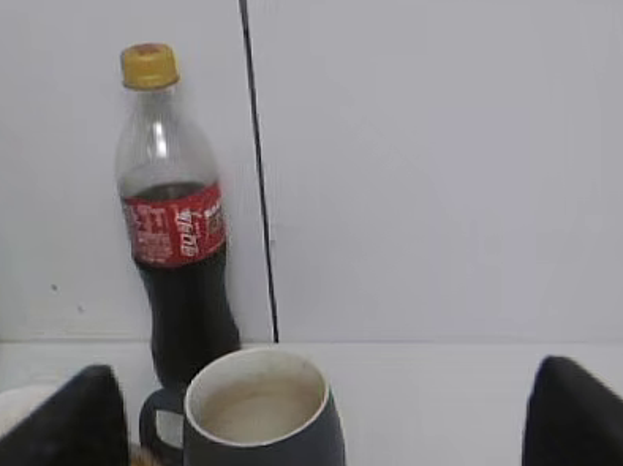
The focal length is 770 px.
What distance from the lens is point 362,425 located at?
481 mm

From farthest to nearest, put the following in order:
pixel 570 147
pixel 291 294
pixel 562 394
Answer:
pixel 291 294 → pixel 570 147 → pixel 562 394

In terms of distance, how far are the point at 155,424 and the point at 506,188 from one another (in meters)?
0.26

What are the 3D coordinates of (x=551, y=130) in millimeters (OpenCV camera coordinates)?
(143, -61, 463)

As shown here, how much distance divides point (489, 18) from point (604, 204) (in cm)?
14.2

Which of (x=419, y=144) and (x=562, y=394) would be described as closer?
(x=562, y=394)

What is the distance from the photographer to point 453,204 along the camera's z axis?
1.620 ft

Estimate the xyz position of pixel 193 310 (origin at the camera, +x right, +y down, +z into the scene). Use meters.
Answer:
(-0.073, 0.048, 0.481)

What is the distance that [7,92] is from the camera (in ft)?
1.59

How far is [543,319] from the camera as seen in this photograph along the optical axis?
53.1 centimetres

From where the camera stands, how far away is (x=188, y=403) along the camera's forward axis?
39.4 cm

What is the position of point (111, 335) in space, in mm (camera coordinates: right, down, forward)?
(-147, 76, 576)

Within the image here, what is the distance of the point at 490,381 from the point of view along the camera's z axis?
0.51 meters

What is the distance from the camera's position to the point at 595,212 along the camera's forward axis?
1.598ft

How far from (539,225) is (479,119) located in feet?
0.28

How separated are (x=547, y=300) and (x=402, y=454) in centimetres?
15.1

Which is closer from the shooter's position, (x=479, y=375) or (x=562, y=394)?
(x=562, y=394)

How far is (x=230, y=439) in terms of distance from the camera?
16.68 inches

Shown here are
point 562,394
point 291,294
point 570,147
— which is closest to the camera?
point 562,394

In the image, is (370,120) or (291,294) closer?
(370,120)

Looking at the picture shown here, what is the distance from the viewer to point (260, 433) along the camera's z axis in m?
0.44

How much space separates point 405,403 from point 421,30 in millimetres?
231
